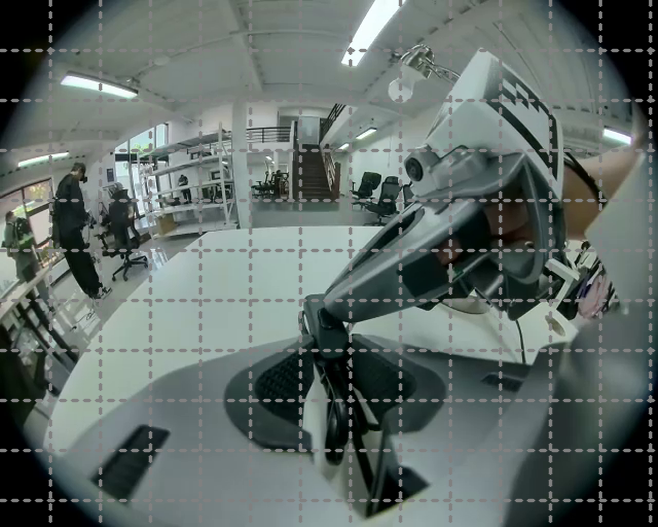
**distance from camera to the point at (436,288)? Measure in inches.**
3.0 in.

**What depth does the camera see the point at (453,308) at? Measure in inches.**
Looks like 6.8 in.

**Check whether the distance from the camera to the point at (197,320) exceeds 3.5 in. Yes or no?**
Yes

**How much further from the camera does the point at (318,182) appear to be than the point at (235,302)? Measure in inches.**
188.1 in farther.

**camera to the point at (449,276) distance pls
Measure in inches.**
Roughly 2.9 in from the viewpoint.

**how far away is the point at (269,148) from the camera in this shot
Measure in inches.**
Approximately 217.8 in.

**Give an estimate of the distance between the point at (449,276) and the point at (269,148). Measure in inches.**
About 306.5 in apart.

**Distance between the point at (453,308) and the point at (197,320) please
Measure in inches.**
They're about 12.6 in apart.

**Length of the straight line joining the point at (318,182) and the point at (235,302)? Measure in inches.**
217.8 in

